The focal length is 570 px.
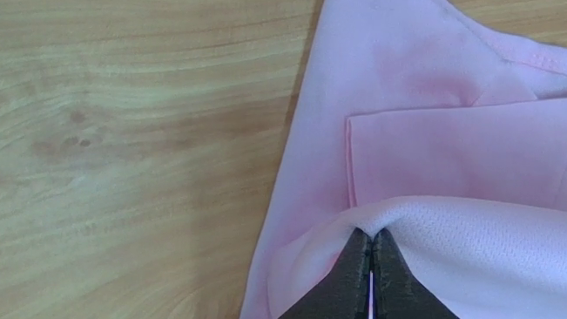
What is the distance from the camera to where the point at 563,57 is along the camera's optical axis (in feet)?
0.939

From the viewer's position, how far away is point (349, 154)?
0.273 m

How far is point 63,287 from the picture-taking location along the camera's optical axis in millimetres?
267

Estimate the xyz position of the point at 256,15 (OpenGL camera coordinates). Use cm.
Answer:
(-1.1, 6.5, -26.1)

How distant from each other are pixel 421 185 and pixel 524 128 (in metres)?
0.064

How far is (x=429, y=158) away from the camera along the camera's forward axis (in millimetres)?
278

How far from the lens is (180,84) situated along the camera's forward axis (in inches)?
10.27

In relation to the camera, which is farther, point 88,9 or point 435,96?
point 435,96

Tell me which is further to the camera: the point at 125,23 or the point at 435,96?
the point at 435,96

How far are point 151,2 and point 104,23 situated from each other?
0.021 m

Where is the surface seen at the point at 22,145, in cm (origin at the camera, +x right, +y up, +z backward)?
(-10.7, 0.5, -25.5)

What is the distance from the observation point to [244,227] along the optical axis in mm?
276

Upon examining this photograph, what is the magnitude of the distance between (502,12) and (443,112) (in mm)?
62

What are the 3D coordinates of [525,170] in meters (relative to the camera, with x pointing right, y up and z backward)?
(0.130, -0.006, -0.287)

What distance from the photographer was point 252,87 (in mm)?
266

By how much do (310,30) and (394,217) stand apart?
0.473ft

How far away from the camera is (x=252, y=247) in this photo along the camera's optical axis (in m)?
0.278

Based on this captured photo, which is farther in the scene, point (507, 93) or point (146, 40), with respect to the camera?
point (507, 93)

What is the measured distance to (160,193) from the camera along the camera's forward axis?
0.876ft

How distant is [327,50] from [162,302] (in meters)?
0.141

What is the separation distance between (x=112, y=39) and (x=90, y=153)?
0.163ft
